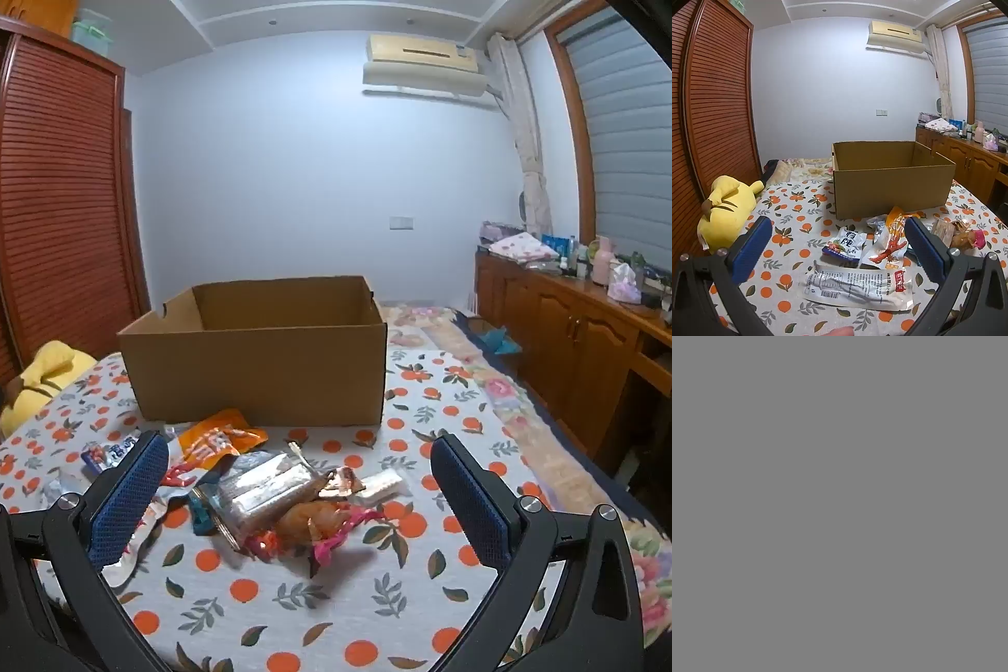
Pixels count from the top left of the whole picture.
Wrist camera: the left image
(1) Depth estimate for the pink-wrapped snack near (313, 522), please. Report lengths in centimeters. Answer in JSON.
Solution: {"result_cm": 18.6}
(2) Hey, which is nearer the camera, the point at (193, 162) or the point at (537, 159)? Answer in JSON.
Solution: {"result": "point at (537, 159)"}
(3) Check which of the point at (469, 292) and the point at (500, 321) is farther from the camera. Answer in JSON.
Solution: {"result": "point at (469, 292)"}
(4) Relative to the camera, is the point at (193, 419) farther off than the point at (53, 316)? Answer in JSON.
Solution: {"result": false}
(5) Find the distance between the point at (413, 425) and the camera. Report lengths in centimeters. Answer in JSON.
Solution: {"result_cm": 34.8}
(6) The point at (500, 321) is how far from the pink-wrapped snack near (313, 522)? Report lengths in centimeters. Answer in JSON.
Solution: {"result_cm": 206.8}
